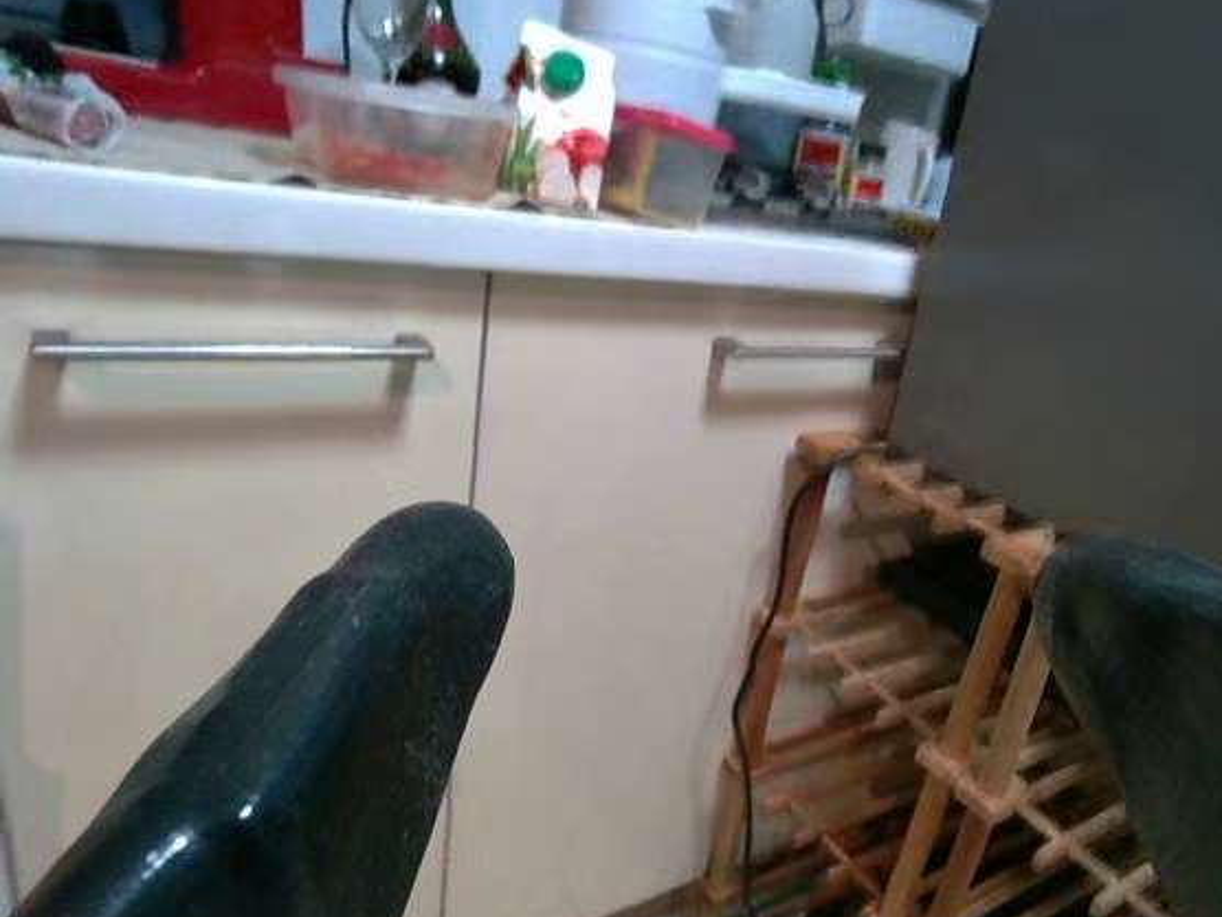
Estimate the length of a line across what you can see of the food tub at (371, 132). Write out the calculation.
True span ≈ 12.9 cm
Edges: (291, 121), (504, 151)
Span in the image = sqrt((504 - 291)^2 + (151 - 121)^2) = 215 px
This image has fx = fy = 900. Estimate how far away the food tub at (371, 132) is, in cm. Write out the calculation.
Distance = focal length * true span / span in the image = 900 * 12.9 / 215 = 54.0 cm
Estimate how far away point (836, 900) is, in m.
0.992
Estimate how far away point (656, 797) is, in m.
0.966
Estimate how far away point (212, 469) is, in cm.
54.8
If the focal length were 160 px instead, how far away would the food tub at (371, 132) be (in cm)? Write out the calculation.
Distance = focal length * true span / span in the image = 160 * 12.9 / 215 = 9.6 cm
